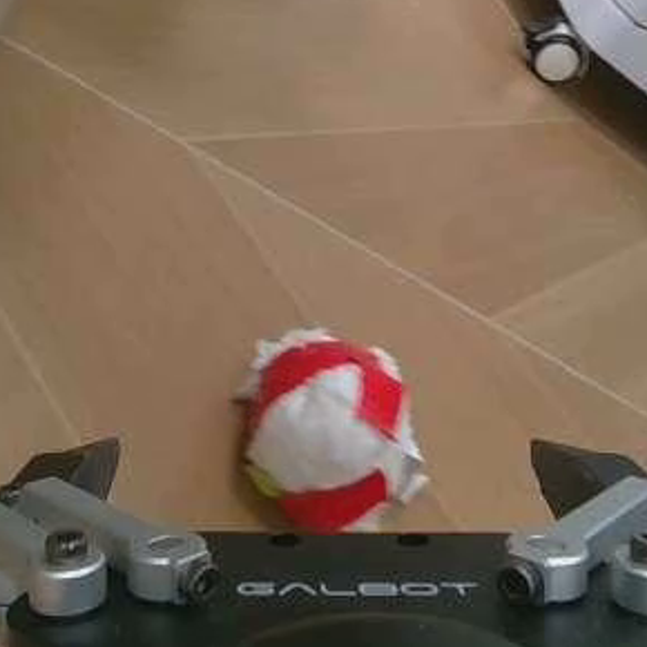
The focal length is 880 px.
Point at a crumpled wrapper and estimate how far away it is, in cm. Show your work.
Pixel: (329, 429)
Edge pixels: (242, 449), (410, 411)
Size in the image = sqrt((410 - 242)**2 + (449 - 411)**2) = 172 px
Actual size ~ 5.7 cm
Depth = focal length * actual size / size in the image = 880 * 5.7 / 172 = 29.2 cm
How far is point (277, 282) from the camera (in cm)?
38.9
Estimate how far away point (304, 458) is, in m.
0.277
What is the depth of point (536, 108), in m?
0.818
